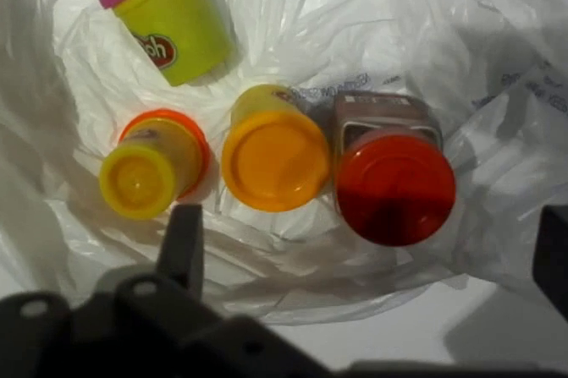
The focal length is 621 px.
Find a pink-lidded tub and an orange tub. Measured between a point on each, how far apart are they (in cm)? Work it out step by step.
Pink-lidded tub: at (176, 18), depth ≈ 28.6 cm
Orange tub: at (277, 157), depth ≈ 27.7 cm
Offset across the image ≈ 7.9 cm
Depth offset = 28.6 - 27.7 = 0.9 cm
Distance = sqrt(offset across the image^2 + depth offset^2) = sqrt(7.9^2 + 0.9^2) = 8.0 cm
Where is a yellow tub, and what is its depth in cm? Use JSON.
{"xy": [142, 171], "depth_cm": 29.2}
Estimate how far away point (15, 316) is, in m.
0.104
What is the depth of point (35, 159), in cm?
30.7
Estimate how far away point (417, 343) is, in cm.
37.0
